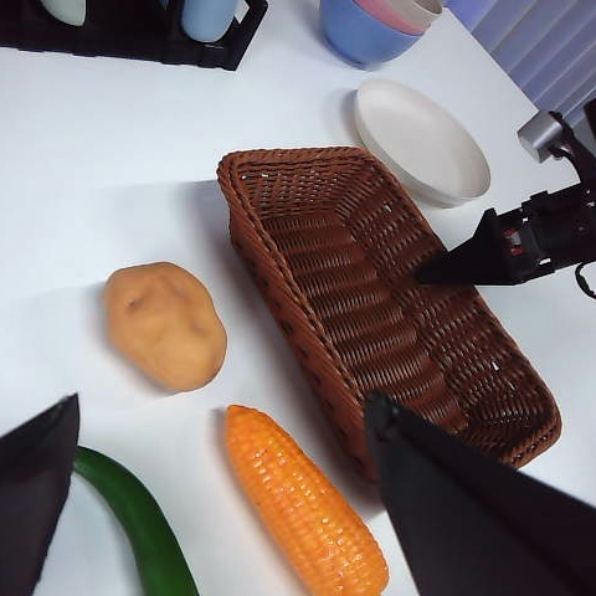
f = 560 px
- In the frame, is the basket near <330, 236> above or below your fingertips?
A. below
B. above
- B. above
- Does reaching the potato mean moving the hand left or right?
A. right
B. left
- B. left
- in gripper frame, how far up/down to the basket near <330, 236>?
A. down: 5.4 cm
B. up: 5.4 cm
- A. down: 5.4 cm
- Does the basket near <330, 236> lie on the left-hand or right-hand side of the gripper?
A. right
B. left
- A. right
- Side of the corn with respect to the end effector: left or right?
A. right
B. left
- A. right
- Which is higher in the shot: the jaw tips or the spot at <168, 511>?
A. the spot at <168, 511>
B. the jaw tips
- B. the jaw tips
